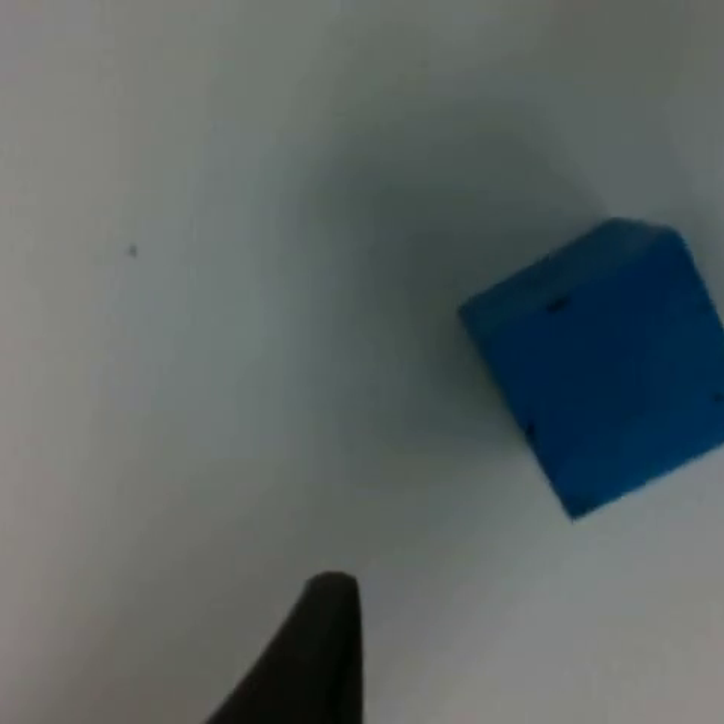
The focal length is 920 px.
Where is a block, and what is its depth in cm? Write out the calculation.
Position in the image: (608, 362)
Edge pixels: (512, 412), (714, 306)
Size in pixels = √((714 - 512)² + (412 - 306)²) = 228 px
Real size ≈ 4.9 cm
Distance from the camera = focal length × real size / size in pixels = 920 × 4.9 / 228 = 19.8 cm
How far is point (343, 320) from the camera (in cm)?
24.9
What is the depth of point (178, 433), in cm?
25.4
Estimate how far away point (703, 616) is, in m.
0.273
